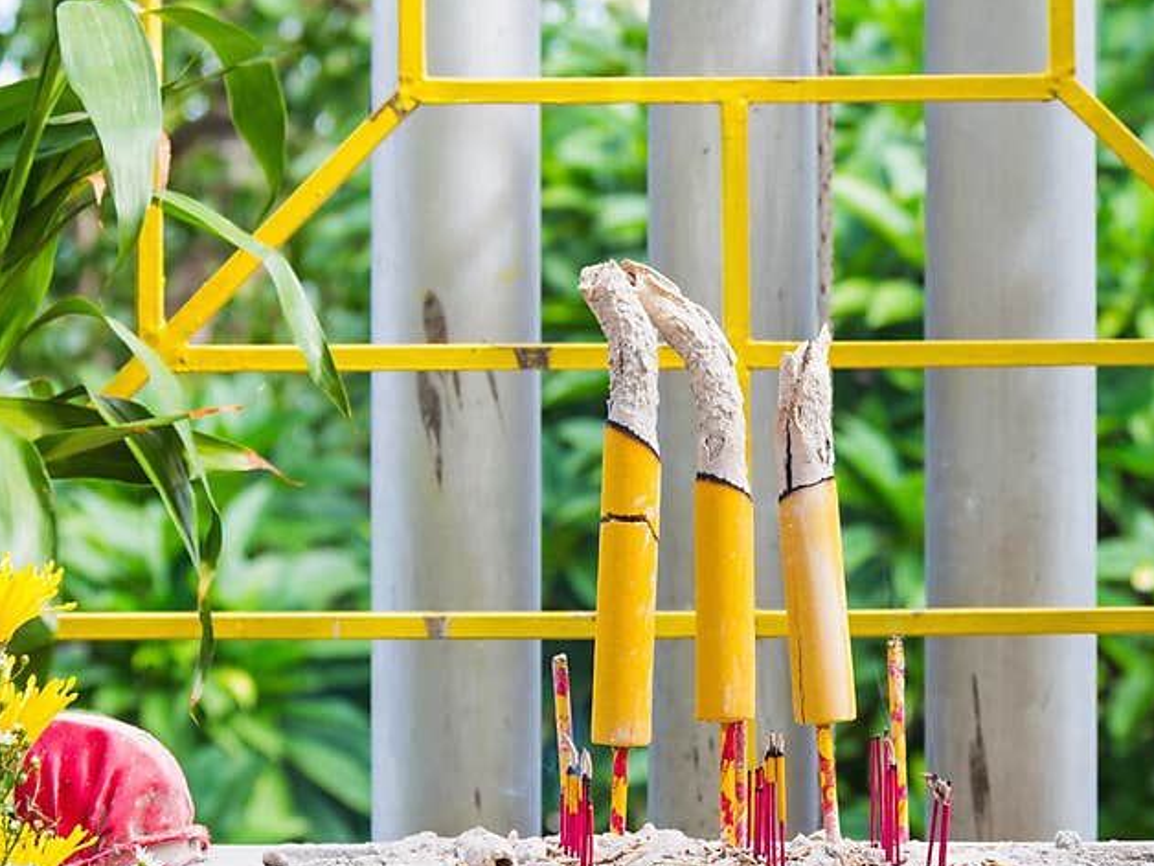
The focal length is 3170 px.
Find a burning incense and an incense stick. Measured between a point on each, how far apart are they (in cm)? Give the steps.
Burning incense: at (717, 499), depth ≈ 176.3 cm
Incense stick: at (899, 730), depth ≈ 174.4 cm
Offset across the image ≈ 16.2 cm
Depth offset = 176.3 - 174.4 = 1.9 cm
Straight-line distance = sqrt(offset across the image^2 + depth offset^2) = sqrt(16.2^2 + 1.9^2) = 16.3 cm
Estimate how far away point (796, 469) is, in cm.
176.8
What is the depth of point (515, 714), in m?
2.218
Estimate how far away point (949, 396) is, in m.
2.219
